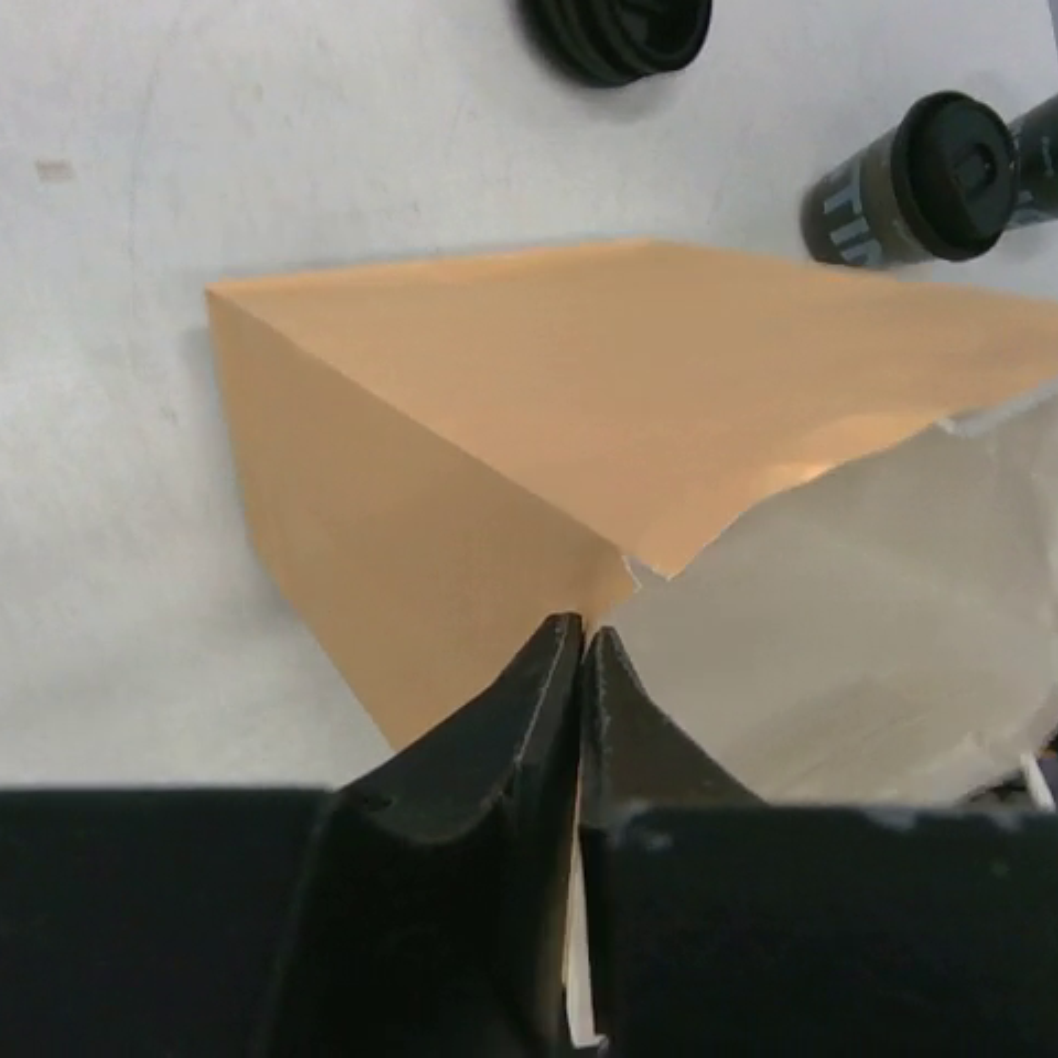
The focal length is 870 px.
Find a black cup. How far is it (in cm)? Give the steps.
Position in the image: (926, 192)
Opposite edges: (818, 180), (1015, 180)
Apparent span = 1015 − 818 = 197 px
Real span ≈ 10.9 cm
Distance = focal length × real span ÷ apparent span = 870 × 10.9 ÷ 197 = 48.1 cm
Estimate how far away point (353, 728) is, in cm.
39.5
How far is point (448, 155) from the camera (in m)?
0.420
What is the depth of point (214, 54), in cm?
36.6
